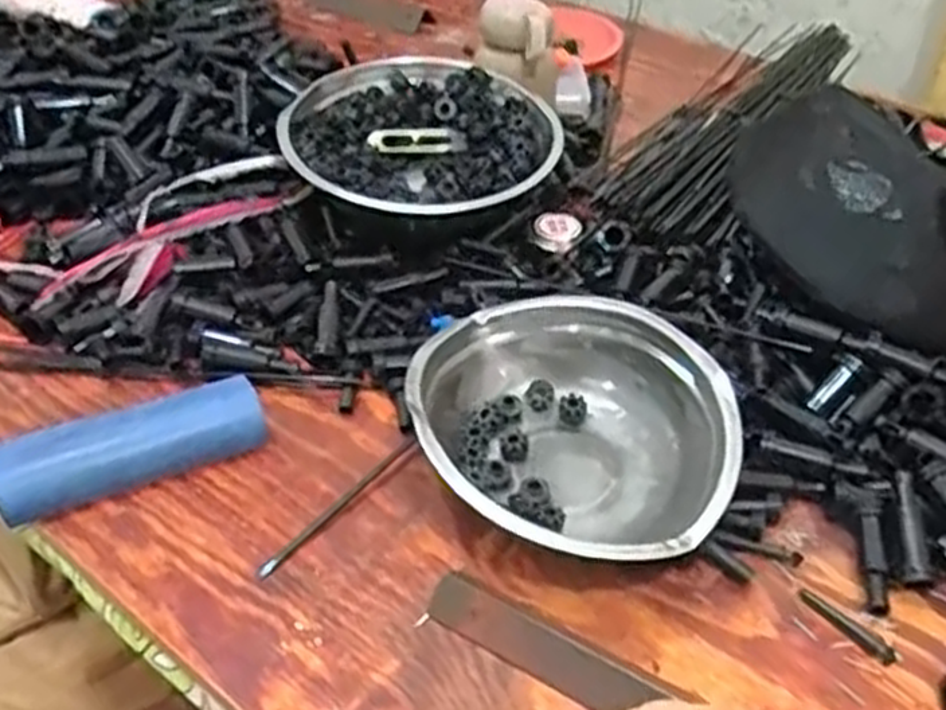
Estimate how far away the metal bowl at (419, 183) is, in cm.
81.0
